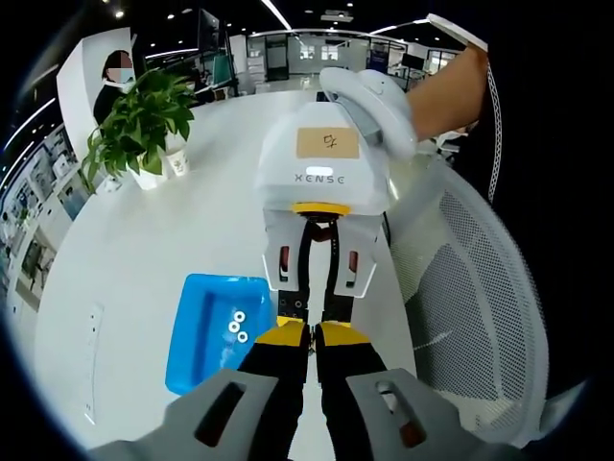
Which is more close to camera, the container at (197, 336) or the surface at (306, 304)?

surface at (306, 304)

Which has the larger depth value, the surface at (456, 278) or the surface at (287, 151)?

surface at (456, 278)

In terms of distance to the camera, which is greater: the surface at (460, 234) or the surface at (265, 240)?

surface at (265, 240)

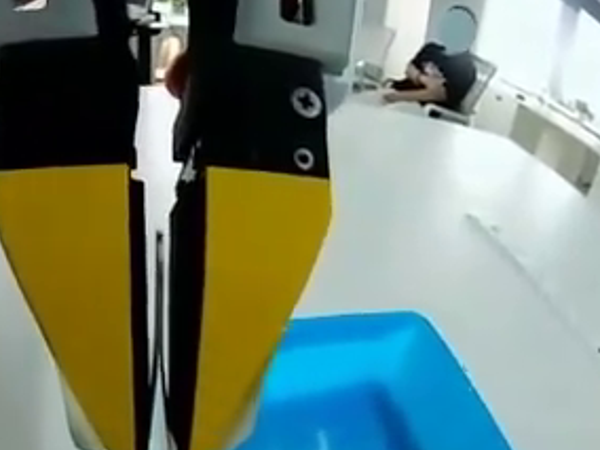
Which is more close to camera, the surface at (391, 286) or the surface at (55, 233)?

surface at (55, 233)

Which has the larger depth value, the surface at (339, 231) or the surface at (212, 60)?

surface at (339, 231)

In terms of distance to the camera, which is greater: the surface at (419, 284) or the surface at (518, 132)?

surface at (518, 132)

